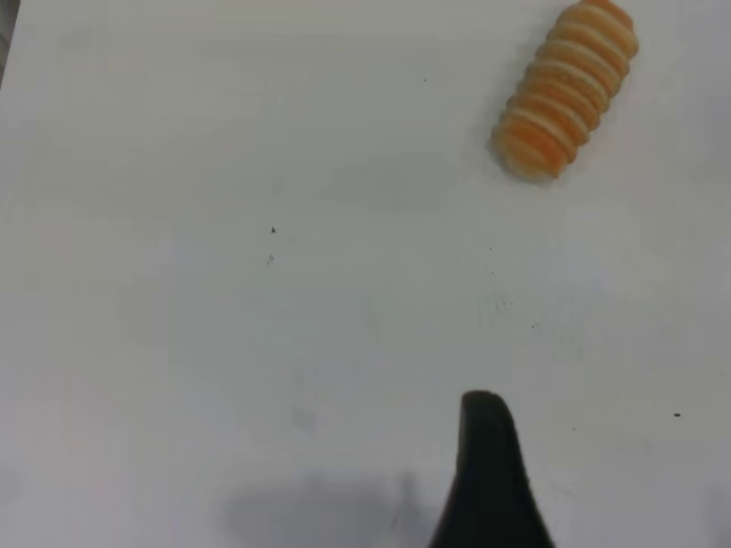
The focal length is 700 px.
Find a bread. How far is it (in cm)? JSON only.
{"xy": [579, 67], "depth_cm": 48.8}
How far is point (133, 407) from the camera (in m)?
0.461
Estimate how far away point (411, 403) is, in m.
0.462
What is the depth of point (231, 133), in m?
0.516
